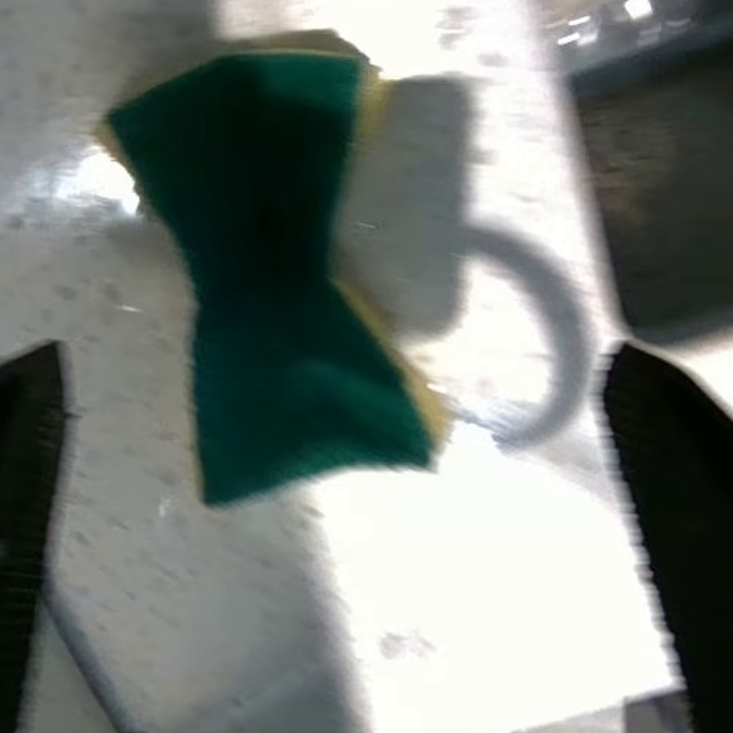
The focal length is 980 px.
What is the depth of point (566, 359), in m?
0.229
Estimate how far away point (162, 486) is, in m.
0.244
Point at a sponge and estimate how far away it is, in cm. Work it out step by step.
Location: (271, 319)
Edges: (231, 46), (317, 477)
Apparent size = √((317 − 231)² + (477 − 46)²) = 439 px
Actual size ≈ 9.3 cm
Distance = focal length × actual size / apparent size = 980 × 9.3 / 439 = 20.8 cm
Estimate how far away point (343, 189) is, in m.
0.212
